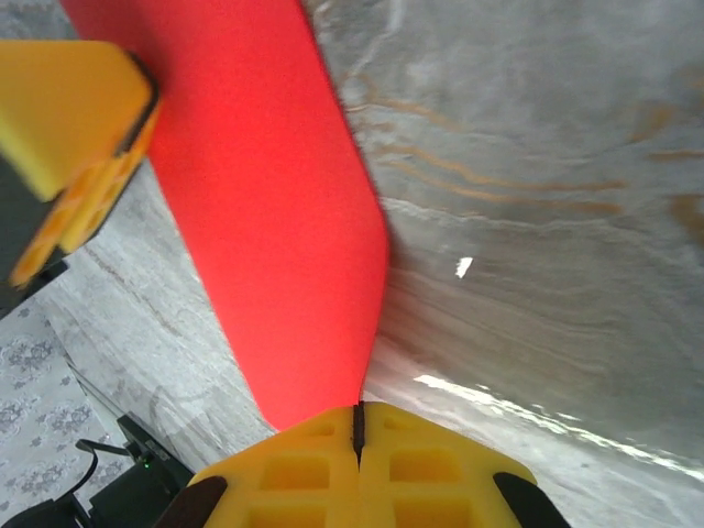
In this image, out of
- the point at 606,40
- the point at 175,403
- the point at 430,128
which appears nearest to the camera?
the point at 606,40

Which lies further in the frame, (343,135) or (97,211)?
(97,211)

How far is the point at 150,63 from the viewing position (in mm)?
120

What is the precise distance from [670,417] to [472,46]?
6.7cm

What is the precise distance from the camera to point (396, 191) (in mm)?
86

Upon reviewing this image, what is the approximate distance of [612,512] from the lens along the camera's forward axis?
0.283 ft

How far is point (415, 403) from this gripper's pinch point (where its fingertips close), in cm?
2.5

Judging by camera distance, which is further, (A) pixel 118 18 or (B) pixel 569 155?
(A) pixel 118 18

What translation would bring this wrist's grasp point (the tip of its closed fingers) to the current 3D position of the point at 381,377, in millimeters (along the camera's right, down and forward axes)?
(7, -4, 25)

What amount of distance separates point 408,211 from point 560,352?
39 millimetres

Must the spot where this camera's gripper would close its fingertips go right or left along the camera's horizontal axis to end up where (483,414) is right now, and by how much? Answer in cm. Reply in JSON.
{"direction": "right", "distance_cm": 2.9}

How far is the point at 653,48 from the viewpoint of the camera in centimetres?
5.1

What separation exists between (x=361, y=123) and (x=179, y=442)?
1.111ft

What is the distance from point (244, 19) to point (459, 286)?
0.072 meters

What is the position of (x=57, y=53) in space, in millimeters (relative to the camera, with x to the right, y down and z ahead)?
(-66, -47, 95)

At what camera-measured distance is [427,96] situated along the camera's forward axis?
0.238 feet

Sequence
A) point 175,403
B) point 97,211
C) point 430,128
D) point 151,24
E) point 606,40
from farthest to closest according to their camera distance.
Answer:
1. point 175,403
2. point 97,211
3. point 151,24
4. point 430,128
5. point 606,40

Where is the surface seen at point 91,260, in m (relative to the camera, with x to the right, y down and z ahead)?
(-0.163, -0.003, 0.266)

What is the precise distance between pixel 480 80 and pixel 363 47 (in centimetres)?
2.3

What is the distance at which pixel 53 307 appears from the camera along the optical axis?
1.496 feet

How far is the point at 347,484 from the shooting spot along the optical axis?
6.2 cm

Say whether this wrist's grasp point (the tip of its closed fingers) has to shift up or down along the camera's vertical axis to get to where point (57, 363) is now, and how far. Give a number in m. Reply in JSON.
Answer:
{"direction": "down", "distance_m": 0.104}

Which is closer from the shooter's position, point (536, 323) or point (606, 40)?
point (606, 40)

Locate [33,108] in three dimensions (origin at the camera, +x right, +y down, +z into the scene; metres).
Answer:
(-0.068, -0.033, 0.090)

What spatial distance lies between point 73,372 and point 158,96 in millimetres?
639

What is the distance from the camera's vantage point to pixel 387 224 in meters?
0.092

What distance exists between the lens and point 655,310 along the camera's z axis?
64mm
